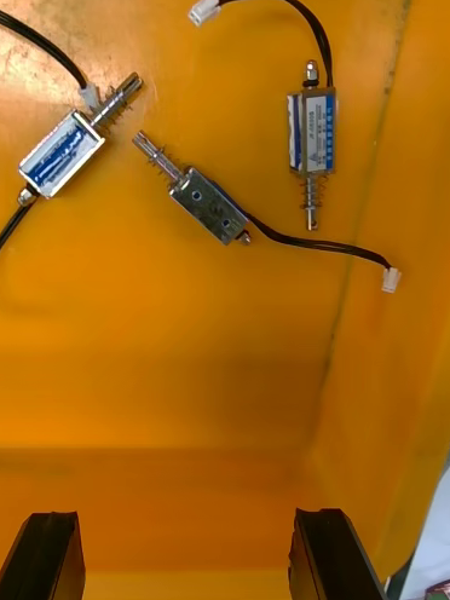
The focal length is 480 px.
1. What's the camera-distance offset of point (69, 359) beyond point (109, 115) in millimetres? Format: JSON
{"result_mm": 42}
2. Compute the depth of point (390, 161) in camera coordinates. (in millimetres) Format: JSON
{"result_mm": 190}
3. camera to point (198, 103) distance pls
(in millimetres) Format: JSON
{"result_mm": 179}
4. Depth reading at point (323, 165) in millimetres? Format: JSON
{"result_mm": 180}
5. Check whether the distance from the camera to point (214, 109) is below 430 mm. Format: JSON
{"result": true}
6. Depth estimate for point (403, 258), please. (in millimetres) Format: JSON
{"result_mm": 180}
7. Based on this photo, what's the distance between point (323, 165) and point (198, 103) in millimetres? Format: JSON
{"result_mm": 52}
